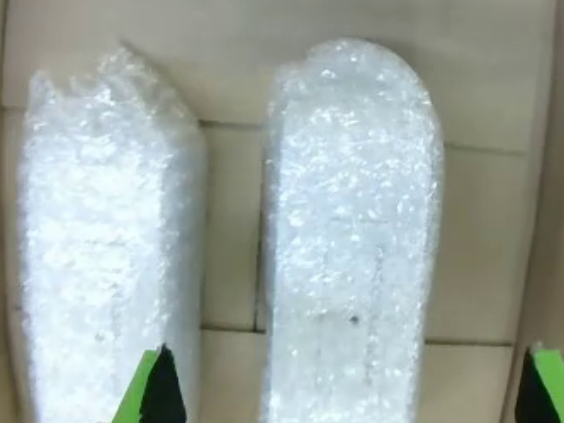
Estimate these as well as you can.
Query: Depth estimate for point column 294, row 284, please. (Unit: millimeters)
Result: 189 millimeters
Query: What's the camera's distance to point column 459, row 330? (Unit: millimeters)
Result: 274 millimeters
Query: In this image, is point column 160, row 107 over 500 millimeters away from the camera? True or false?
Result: False
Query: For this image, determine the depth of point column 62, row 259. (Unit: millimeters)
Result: 194 millimeters
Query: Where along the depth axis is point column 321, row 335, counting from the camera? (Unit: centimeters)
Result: 19.2 centimeters
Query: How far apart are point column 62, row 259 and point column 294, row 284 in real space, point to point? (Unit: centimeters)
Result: 7.7 centimeters
